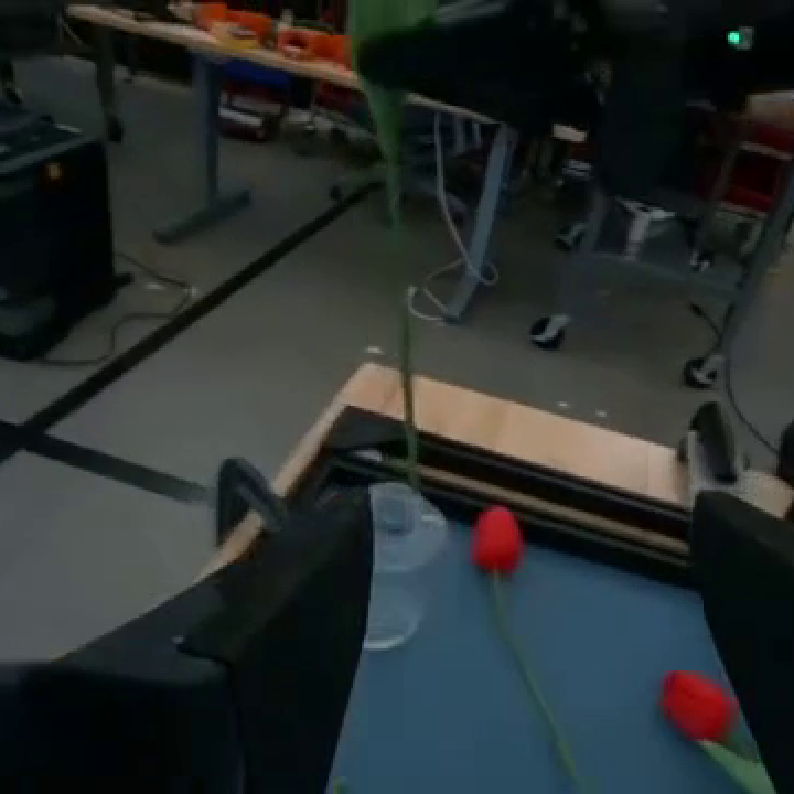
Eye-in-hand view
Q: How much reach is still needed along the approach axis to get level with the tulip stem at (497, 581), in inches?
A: 13.0 in ahead.
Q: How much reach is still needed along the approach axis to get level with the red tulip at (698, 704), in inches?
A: 9.2 in ahead.
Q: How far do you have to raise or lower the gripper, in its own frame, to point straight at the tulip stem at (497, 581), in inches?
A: You'd move 9.1 in down.
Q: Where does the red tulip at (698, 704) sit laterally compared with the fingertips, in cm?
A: Around 11.6 cm right.
